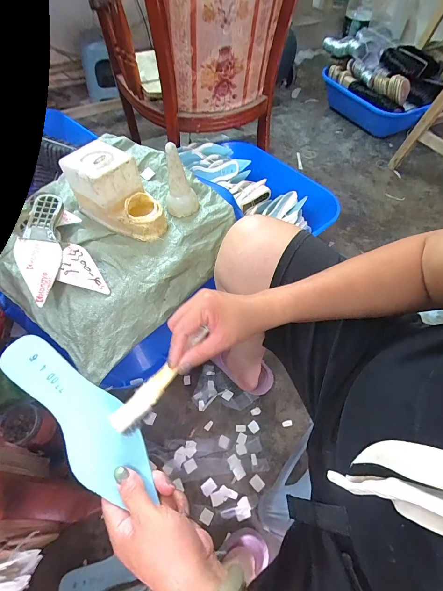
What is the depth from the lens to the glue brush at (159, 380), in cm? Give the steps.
Edge pixels: (113, 427), (209, 331)
Real size across the line of sight ~ 15.2 cm
Size in pixels = sqrt((209 - 113)**2 + (427 - 331)**2) = 136 px
Focal length ~ 290 px
Distance = focal length * real size / size in pixels = 290 * 15.2 / 136 = 32.4 cm
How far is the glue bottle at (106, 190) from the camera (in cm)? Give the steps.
Edge pixels: (92, 141), (150, 241)
Real size across the line of sight ~ 23.4 cm
Size in pixels = sqrt((150 - 92)**2 + (241 - 141)**2) = 116 px
Distance = focal length * real size / size in pixels = 290 * 23.4 / 116 = 58.5 cm
